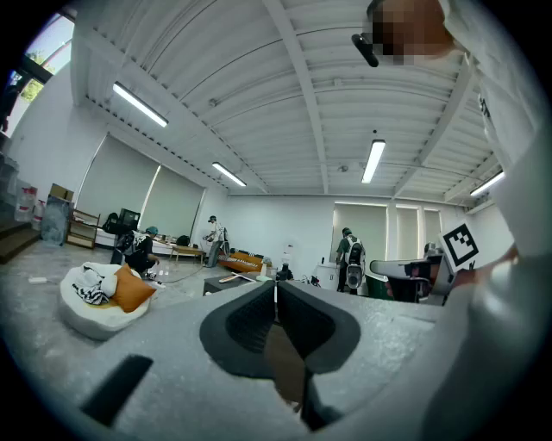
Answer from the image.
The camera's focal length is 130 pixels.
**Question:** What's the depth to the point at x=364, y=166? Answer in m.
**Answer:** 2.33

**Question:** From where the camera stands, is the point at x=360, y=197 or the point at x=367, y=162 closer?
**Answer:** point at x=367, y=162

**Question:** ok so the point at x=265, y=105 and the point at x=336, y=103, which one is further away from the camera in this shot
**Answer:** point at x=265, y=105

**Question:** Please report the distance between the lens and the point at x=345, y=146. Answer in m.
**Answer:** 2.00

